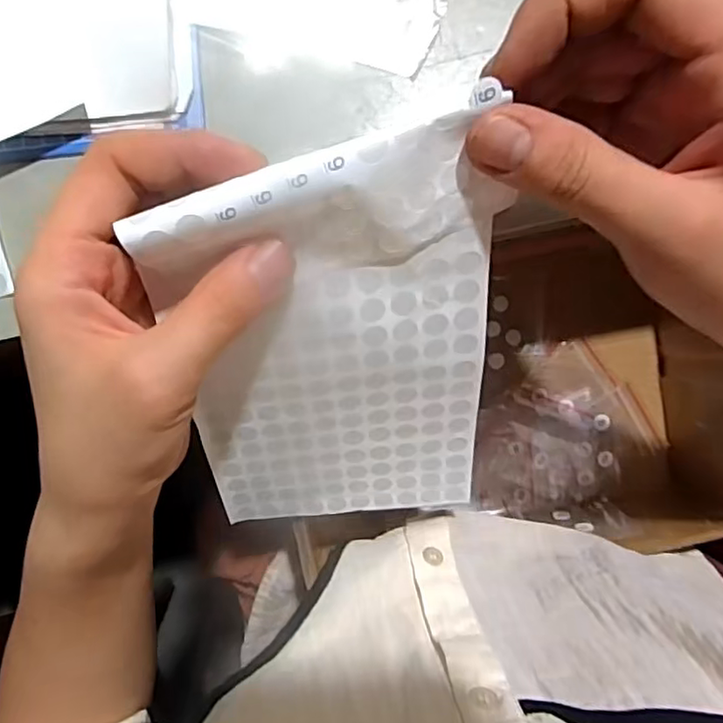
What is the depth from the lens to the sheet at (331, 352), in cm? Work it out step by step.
Edges: (471, 87), (468, 502)
True size across the view: about 17.1 cm
Size in pixels = sqrt((471 - 468)^2 + (502 - 87)^2) = 415 px
Focal length: about 610 px
Distance = focal length * true size / size in pixels = 610 * 17.1 / 415 = 25.1 cm
